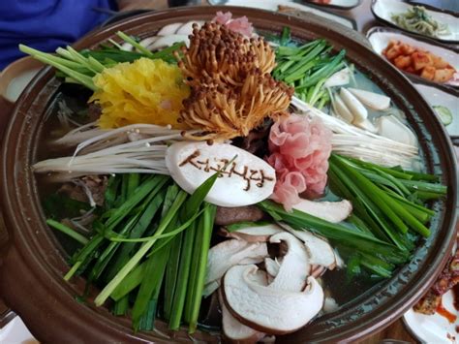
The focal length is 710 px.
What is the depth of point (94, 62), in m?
0.616
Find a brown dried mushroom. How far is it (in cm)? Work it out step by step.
Pixel: (229, 83)
Edges: (206, 23), (248, 133)
Span in pixels = sqrt((248 - 206)^2 + (133 - 23)^2) = 118 px
Physical span ≈ 8.7 cm
Distance from the camera = focal length * physical span / span in pixels = 710 * 8.7 / 118 = 52.3 cm
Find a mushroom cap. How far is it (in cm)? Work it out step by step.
Pixel: (230, 181)
Edges: (166, 156), (273, 187)
Span in pixels = sqrt((273 - 166)^2 + (187 - 156)^2) = 111 px
Physical span ≈ 8.5 cm
Distance from the camera = focal length * physical span / span in pixels = 710 * 8.5 / 111 = 54.4 cm
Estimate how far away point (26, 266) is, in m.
0.497
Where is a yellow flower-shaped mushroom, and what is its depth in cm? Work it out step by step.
Pixel: (140, 94)
Edges: (91, 97), (189, 92)
Span in pixels = sqrt((189 - 91)^2 + (97 - 92)^2) = 98 px
Physical span ≈ 7.9 cm
Distance from the camera = focal length * physical span / span in pixels = 710 * 7.9 / 98 = 57.2 cm
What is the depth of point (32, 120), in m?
0.593
